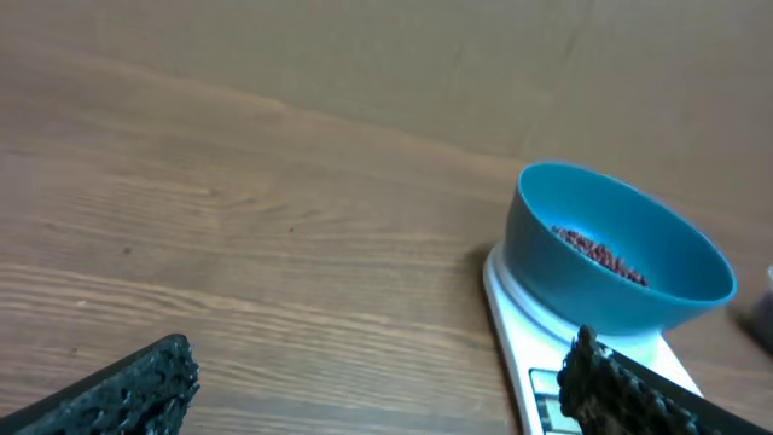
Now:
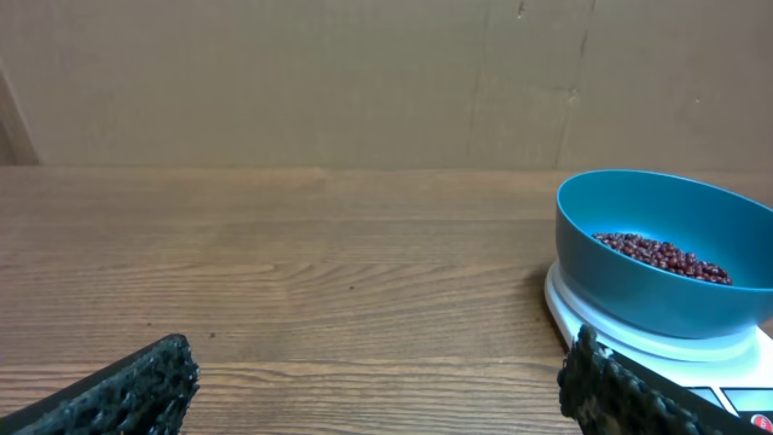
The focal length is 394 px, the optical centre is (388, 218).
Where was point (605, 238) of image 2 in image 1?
[553, 230]
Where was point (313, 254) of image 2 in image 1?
[256, 187]
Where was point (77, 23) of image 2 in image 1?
out of view
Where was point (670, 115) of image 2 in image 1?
[628, 130]
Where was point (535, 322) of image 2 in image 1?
[468, 296]
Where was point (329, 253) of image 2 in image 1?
[273, 189]
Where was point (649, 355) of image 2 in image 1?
[564, 343]
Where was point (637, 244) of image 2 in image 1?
[577, 241]
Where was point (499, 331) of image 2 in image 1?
[433, 299]
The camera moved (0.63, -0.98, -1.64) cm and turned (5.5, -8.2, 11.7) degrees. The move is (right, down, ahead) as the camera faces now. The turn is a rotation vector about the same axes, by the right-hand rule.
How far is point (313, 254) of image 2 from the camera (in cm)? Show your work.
In image 1: (256, 187)
Lens distortion: small
With the camera's turn undone = (256, 187) rotated by (-5.5, 8.2, -11.7) degrees = (316, 246)
Parallax in y = 246 − 254 = -8 px, too small to triangulate
Depth by eye ≈ 41.7 cm
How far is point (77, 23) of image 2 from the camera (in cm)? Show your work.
In image 1: out of view, so can't triangulate
Depth by eye ≈ 51.5 cm
